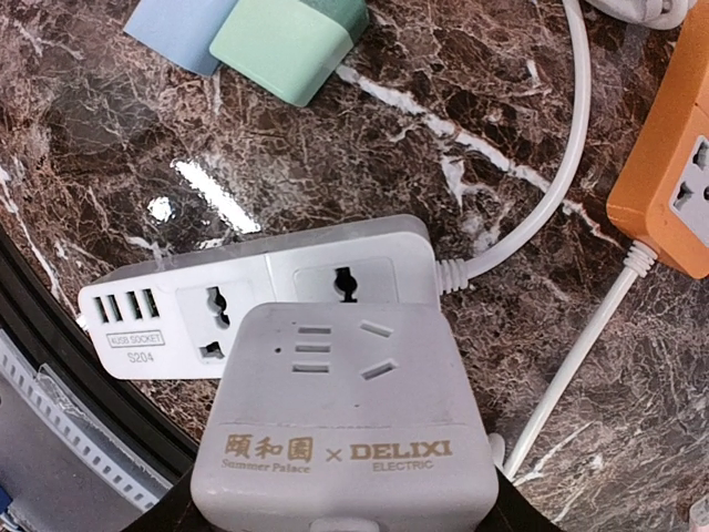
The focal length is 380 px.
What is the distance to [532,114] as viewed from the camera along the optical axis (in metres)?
0.129

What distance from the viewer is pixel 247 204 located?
0.155 m

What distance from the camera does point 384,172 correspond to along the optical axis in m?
0.144

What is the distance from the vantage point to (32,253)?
0.593 ft

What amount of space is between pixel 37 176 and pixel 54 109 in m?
0.041

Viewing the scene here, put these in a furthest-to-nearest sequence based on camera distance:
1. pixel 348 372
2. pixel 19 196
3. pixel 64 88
pixel 19 196, pixel 64 88, pixel 348 372

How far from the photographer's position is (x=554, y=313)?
5.98 inches

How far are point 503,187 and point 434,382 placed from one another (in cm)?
9.7

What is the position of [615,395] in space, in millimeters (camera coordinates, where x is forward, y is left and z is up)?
(160, -145, -69)

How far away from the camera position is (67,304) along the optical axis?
0.187m

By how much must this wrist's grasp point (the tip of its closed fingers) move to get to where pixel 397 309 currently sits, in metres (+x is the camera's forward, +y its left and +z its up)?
(0.001, -0.013, 0.041)

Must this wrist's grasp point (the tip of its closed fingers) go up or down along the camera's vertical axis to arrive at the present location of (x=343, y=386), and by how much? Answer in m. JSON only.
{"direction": "up", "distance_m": 0.029}

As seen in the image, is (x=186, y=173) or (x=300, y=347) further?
(x=186, y=173)

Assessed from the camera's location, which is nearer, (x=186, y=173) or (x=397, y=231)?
(x=397, y=231)

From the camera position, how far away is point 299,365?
0.254 ft

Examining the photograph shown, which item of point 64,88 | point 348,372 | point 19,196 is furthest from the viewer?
point 19,196

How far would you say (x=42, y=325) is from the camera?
0.196 meters

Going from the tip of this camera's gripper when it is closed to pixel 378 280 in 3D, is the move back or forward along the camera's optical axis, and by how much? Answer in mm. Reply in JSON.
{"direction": "forward", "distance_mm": 32}

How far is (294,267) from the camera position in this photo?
0.413 feet

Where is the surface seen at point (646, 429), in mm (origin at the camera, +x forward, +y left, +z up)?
(164, -182, -98)

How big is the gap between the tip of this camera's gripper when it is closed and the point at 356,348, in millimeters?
36

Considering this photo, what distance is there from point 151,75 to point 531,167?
16.9 cm

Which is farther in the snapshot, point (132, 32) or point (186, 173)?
point (186, 173)

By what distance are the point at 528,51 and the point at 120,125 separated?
183 mm

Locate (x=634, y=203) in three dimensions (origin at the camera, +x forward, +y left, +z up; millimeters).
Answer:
(115, -111, 24)

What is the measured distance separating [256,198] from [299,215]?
0.020 meters

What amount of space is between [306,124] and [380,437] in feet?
0.393
